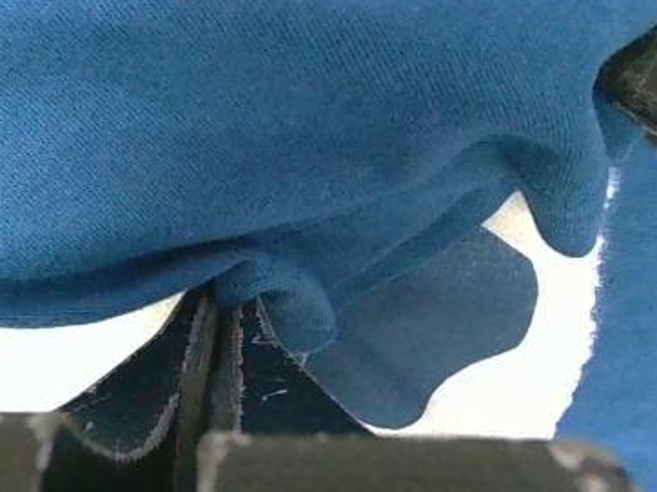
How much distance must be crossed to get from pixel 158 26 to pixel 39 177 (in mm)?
28

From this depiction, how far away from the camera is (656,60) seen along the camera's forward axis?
0.135 metres

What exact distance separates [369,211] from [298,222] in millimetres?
15

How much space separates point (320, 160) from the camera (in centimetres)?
11.0

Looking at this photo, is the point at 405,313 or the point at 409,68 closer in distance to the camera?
the point at 409,68

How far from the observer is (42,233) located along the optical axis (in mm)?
104

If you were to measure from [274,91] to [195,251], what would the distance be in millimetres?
33

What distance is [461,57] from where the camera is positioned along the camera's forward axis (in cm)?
10.4

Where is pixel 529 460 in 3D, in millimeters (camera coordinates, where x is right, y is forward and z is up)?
(9, 34, -10)

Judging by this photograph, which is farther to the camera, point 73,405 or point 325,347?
point 325,347

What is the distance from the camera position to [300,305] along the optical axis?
14.0 centimetres

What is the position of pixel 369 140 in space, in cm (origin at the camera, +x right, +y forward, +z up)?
(0.6, 10.9, 1.6)

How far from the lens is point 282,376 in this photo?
9.4cm

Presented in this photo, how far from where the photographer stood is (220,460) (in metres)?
0.033

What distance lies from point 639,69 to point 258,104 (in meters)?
0.075

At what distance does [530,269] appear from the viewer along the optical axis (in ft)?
0.568

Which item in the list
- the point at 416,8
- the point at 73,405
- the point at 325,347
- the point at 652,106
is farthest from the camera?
the point at 325,347

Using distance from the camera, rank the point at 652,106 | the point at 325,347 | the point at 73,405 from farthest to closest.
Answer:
the point at 325,347, the point at 652,106, the point at 73,405

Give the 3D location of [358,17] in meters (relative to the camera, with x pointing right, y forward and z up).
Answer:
(0.004, 0.100, 0.033)

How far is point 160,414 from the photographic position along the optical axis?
0.079 m

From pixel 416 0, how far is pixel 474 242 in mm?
73
